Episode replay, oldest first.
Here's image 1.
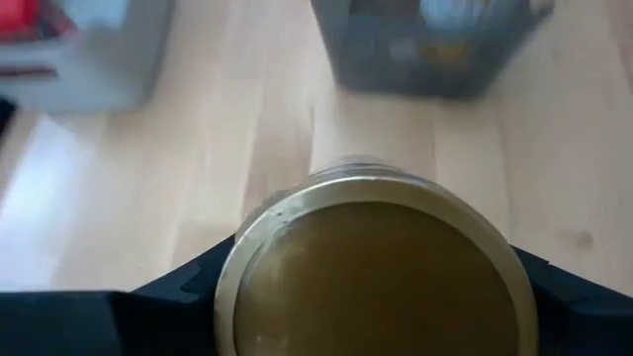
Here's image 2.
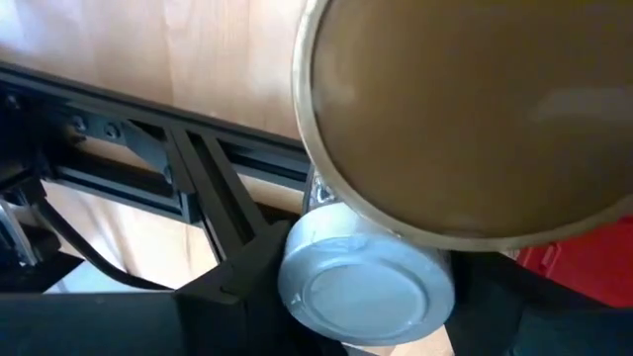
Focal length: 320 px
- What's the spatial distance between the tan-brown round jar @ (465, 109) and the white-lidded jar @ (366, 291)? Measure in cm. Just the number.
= 5
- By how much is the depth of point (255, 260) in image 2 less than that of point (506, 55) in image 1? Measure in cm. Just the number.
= 13
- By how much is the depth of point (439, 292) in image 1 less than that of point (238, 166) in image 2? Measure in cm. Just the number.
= 12
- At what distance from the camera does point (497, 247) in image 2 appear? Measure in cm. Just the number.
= 7
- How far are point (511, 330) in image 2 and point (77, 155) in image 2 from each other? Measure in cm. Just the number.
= 27
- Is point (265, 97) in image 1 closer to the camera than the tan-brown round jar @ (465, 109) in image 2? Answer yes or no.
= No.
